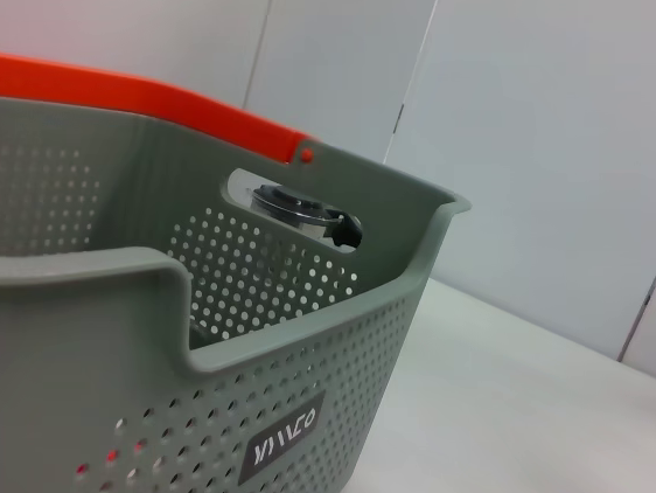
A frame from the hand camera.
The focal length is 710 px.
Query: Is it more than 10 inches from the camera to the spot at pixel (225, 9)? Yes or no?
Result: yes
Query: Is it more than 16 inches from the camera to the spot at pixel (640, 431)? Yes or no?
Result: yes
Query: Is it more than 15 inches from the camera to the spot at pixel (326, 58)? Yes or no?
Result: yes
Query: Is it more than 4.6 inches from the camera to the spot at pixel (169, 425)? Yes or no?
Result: yes
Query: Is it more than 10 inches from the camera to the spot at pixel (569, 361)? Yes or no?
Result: yes
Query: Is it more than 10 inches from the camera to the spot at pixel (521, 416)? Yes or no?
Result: yes
